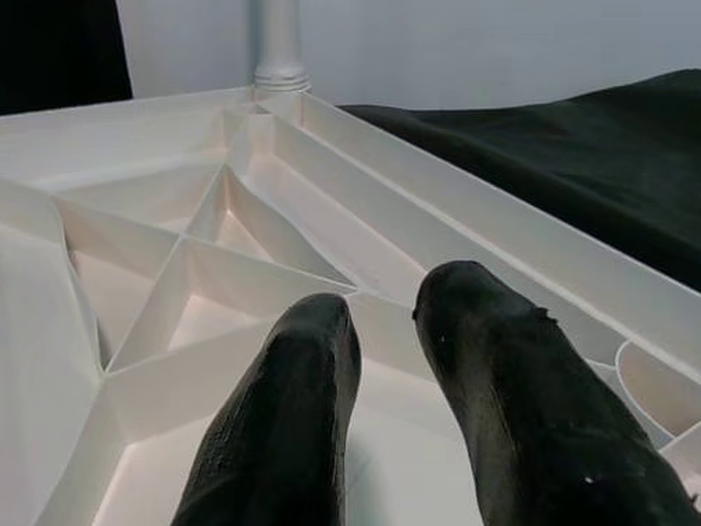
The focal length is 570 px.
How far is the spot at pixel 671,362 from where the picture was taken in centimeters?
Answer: 21.6 centimetres
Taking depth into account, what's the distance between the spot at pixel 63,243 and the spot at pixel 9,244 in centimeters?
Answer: 3.2 centimetres
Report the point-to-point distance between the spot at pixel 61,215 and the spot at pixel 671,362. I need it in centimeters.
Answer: 30.6 centimetres
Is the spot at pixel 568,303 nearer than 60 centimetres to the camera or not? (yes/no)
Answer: yes
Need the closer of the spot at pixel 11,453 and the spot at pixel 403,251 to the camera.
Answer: the spot at pixel 11,453
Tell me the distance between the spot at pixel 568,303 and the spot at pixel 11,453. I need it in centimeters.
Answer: 22.4 centimetres
